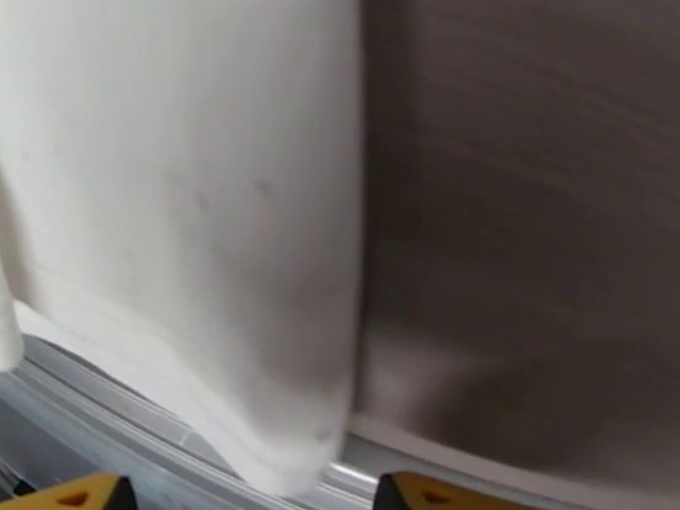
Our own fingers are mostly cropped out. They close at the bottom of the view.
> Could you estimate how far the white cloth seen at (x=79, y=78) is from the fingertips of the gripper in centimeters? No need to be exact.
8 centimeters.
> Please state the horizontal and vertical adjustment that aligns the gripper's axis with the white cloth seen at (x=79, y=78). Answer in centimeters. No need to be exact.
3 centimeters to the left, 7 centimeters up.
